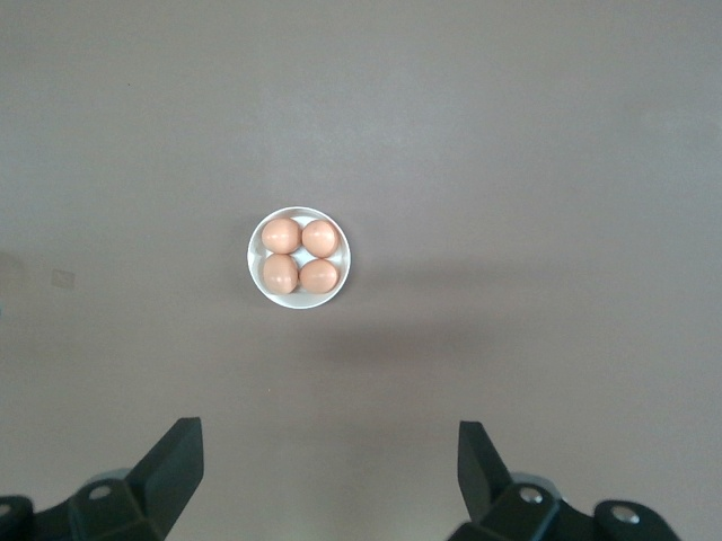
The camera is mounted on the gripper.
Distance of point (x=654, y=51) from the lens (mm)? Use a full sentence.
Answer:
Measured from the camera, point (x=654, y=51) is 498 millimetres away.
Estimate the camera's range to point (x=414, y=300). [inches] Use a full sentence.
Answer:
The camera is separated from point (x=414, y=300) by 21.7 inches.
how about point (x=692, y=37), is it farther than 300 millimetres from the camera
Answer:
Yes.
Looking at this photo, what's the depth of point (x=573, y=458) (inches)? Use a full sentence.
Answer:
Point (x=573, y=458) sits 22.9 inches from the camera.
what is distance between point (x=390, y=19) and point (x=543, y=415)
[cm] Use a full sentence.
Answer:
A straight line from point (x=390, y=19) to point (x=543, y=415) would be 52.8 centimetres long.
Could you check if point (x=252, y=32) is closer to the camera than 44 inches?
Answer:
Yes.
